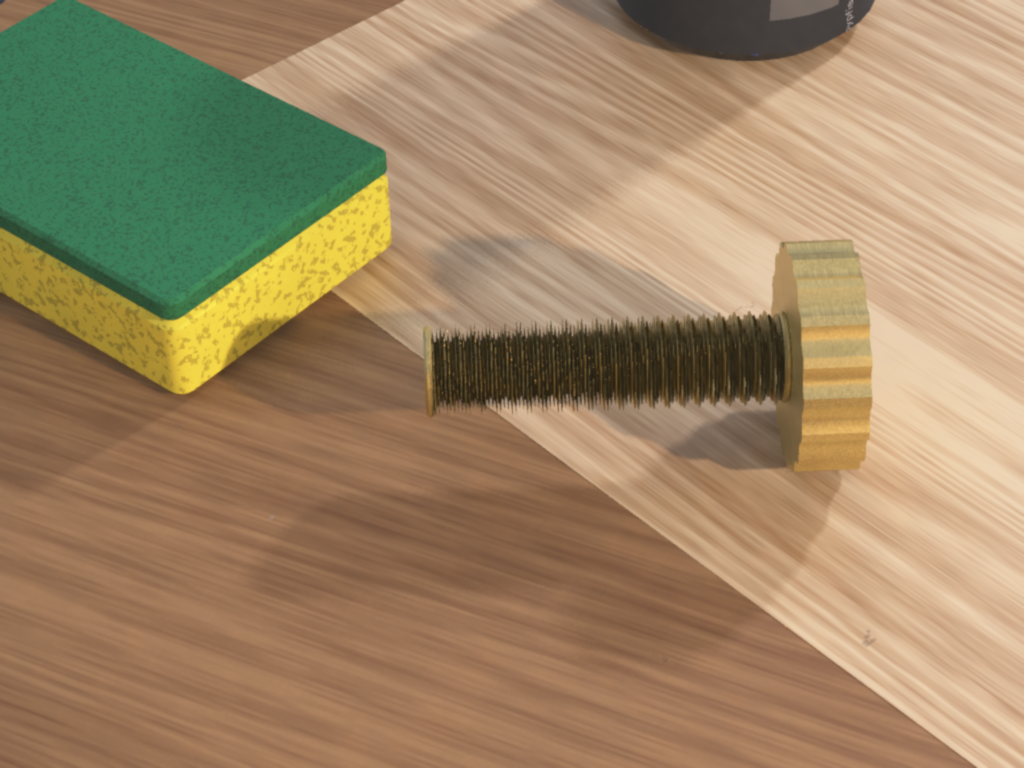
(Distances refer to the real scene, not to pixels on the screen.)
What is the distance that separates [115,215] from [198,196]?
0.02 meters

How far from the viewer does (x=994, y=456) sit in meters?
0.50

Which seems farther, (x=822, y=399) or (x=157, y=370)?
(x=157, y=370)

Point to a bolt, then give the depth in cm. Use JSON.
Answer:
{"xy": [698, 360], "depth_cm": 48.0}

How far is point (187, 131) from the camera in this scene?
0.55 meters

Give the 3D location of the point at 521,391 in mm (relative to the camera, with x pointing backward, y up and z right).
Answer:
(-487, -2, 2)

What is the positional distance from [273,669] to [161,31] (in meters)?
0.23

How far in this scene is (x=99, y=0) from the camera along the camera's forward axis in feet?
2.11

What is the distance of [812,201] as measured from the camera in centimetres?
56.9

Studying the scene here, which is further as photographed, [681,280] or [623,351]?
[681,280]

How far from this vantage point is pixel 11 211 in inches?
20.68

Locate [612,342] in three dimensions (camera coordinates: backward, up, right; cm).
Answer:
(-48.5, 0.9, 2.1)

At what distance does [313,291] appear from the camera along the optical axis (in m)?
0.54

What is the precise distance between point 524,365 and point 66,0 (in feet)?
0.60

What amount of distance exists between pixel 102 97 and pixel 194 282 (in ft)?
0.25

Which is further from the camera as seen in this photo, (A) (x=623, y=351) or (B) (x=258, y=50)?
(B) (x=258, y=50)

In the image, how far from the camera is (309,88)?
609 millimetres

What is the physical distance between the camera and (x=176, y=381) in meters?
0.52
